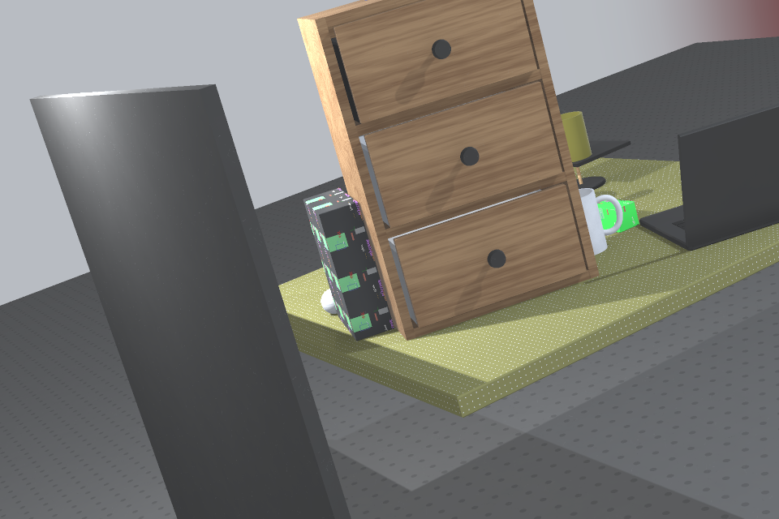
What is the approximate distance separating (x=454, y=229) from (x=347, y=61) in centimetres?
29.1

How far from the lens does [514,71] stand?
1.790m

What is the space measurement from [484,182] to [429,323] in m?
0.224

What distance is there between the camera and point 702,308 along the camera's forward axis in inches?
137.26

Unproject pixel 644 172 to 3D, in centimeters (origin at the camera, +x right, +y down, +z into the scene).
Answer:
(50.0, -17.1, 243.1)

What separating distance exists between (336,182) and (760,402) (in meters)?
4.212

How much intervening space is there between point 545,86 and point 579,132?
53.2 centimetres

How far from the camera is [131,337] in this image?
2114 millimetres

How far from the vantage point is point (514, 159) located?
181.7cm

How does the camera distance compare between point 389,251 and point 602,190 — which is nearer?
point 389,251

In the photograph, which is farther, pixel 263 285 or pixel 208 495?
pixel 208 495

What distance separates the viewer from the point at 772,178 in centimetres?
185.3

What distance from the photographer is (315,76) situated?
1.904 metres

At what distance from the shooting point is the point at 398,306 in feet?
6.021

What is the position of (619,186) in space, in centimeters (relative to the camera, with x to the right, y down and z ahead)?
(44.2, -14.1, 238.2)

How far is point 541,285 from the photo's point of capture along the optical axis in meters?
1.865
